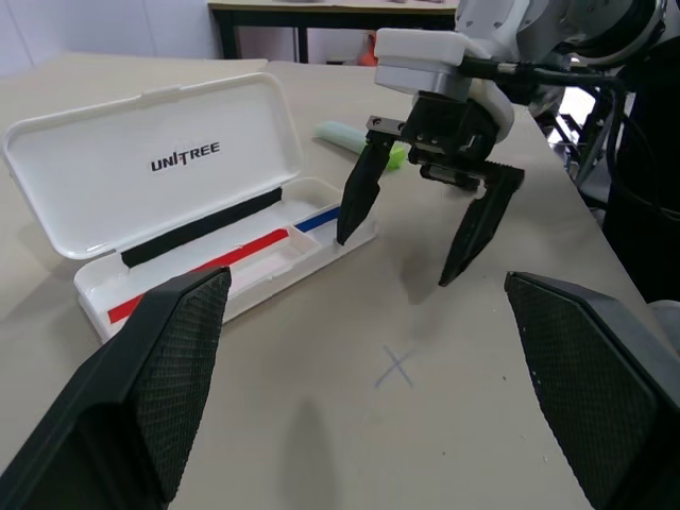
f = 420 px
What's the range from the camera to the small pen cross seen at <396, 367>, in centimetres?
The depth is 20.7 cm.
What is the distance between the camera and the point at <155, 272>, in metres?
Somewhere near 0.259 m.
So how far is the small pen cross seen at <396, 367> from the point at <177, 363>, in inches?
That's roughly 6.0 in.
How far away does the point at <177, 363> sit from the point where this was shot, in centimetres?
Close to 7.0 cm.
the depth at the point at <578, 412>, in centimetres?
The depth is 7.2 cm.
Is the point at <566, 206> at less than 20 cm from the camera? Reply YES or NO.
NO.
